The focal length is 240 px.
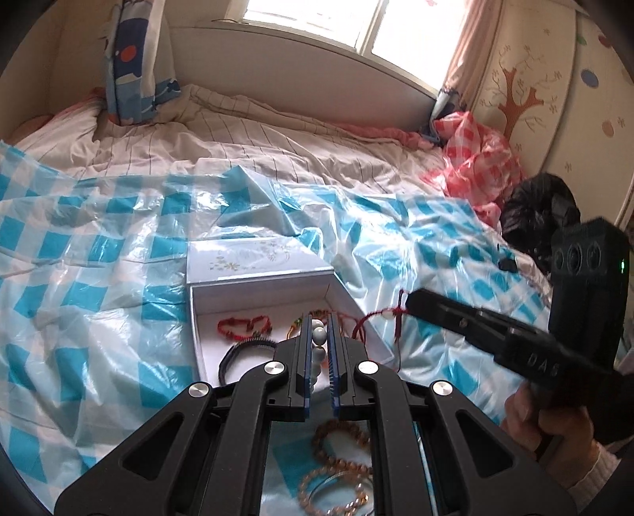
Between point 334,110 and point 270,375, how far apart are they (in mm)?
1137

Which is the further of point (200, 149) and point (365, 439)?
point (200, 149)

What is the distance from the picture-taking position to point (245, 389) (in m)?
0.07

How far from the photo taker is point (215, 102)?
716mm

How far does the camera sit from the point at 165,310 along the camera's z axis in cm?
23.9

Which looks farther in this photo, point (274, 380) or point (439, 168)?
point (439, 168)

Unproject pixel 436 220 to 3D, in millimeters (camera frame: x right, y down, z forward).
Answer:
(345, -109, 627)

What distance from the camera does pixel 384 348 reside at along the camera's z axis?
232 mm

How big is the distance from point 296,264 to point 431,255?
0.914 ft

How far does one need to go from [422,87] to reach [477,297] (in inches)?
48.48

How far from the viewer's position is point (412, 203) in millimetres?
675

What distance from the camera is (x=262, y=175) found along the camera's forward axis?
19.24 inches

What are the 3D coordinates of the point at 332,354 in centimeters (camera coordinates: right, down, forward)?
(0.7, 3.7, 9.0)

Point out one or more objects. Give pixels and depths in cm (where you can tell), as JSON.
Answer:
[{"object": "black ridged bangle", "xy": [236, 351]}, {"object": "pink checked plastic bag", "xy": [476, 159], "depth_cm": 86.6}, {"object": "white cardboard jewelry box", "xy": [198, 318]}, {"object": "red woven bracelet", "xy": [242, 328]}, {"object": "black bag", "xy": [543, 210]}]

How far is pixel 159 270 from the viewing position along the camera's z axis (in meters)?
0.28

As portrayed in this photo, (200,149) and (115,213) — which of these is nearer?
(115,213)

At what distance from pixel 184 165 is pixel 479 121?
5.344ft

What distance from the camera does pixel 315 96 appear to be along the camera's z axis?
886 mm
